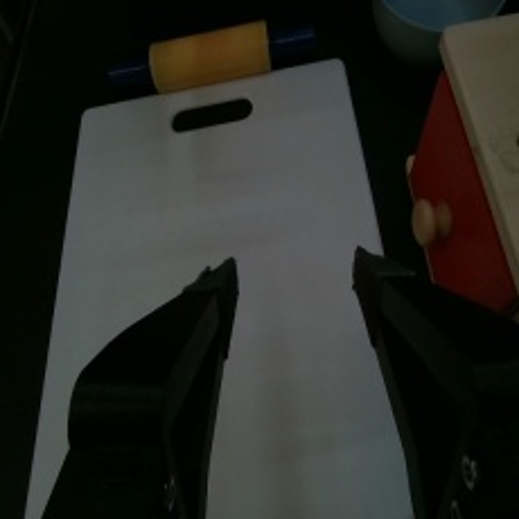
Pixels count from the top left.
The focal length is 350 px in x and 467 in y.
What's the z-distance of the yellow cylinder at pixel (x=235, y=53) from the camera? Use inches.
12.7

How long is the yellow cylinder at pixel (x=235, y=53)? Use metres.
0.107

